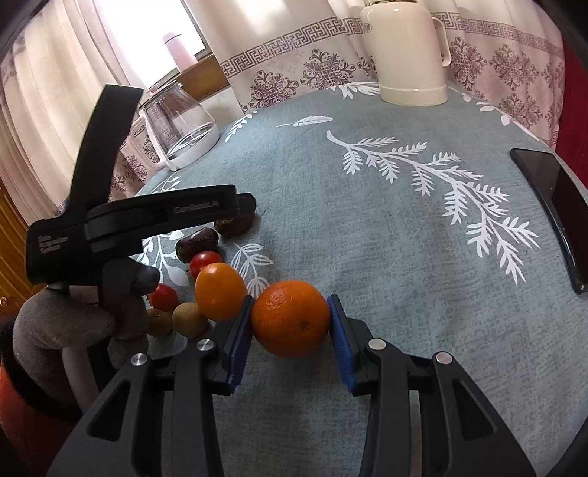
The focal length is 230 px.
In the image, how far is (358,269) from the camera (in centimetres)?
14.2

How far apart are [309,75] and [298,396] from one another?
2.093 ft

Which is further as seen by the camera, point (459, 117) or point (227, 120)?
point (227, 120)

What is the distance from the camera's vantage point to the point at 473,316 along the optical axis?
9.1cm

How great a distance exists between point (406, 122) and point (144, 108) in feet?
1.62

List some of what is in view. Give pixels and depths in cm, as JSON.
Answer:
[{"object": "red tomato", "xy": [163, 296], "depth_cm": 17.0}, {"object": "smaller oval orange fruit", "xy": [220, 290], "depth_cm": 13.7}, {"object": "grey-blue leaf-print tablecloth", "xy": [386, 228], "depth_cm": 15.5}]

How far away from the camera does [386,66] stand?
0.27 metres

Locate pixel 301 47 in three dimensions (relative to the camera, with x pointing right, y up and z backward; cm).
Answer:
(2.1, 48.0, -42.5)

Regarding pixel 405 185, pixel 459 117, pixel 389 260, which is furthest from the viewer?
pixel 459 117

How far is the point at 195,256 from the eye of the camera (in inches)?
6.89

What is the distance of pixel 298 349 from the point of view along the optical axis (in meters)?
0.10

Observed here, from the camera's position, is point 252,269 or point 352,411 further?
point 252,269

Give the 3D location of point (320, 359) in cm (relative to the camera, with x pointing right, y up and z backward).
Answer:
(1.5, -6.6, -11.1)

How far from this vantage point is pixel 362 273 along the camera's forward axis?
139 millimetres

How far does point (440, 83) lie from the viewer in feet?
0.81

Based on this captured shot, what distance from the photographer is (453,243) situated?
0.12 m

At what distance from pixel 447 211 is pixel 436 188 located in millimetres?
28

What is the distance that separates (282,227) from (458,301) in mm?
146
